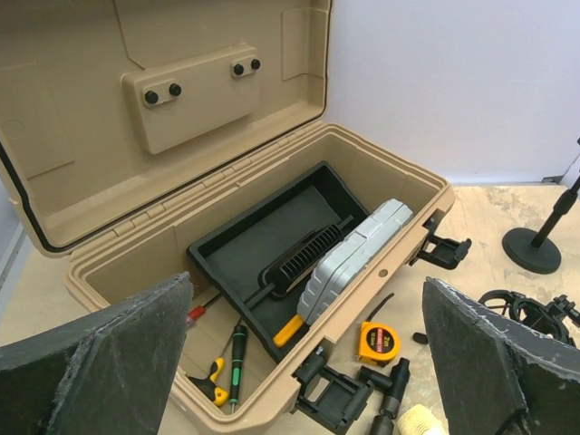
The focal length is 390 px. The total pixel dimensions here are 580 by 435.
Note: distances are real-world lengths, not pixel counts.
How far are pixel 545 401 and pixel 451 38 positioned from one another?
0.707 metres

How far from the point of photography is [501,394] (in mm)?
78

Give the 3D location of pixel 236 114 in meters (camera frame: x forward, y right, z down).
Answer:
(0.517, -0.068, -0.134)

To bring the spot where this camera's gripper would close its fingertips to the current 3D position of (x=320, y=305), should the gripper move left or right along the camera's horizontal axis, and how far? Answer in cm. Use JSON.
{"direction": "right", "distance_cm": 3.1}

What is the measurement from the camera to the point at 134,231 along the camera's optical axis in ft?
1.398

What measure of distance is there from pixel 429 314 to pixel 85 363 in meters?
0.103

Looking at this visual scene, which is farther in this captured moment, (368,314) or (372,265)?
(368,314)

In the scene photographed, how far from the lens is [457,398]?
104mm

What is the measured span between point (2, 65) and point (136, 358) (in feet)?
1.042

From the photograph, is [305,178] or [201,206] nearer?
[201,206]

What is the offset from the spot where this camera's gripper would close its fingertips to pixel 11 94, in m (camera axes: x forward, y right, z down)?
(0.185, -0.228, -0.124)

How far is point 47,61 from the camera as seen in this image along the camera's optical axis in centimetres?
34.3

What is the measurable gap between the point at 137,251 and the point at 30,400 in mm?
381

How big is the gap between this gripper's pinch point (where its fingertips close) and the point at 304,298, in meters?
0.345

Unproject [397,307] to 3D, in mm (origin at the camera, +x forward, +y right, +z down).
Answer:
(593, 168, 141)

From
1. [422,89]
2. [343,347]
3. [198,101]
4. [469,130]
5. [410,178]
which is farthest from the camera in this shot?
[469,130]

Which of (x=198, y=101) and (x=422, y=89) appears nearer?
(x=198, y=101)

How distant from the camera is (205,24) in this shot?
1.449ft

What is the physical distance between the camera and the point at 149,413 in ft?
0.375

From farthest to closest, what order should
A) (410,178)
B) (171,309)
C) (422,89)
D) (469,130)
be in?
(469,130)
(422,89)
(410,178)
(171,309)

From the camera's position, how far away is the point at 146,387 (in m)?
0.112

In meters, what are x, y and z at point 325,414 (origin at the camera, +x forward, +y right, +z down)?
(0.337, 0.032, 0.173)

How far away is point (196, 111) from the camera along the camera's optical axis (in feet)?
1.519

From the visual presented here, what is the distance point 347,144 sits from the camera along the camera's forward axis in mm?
623

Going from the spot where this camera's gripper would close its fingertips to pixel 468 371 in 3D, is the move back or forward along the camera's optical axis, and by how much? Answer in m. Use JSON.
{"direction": "back", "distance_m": 0.053}

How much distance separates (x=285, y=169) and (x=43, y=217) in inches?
12.12

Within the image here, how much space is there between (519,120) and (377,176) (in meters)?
0.411
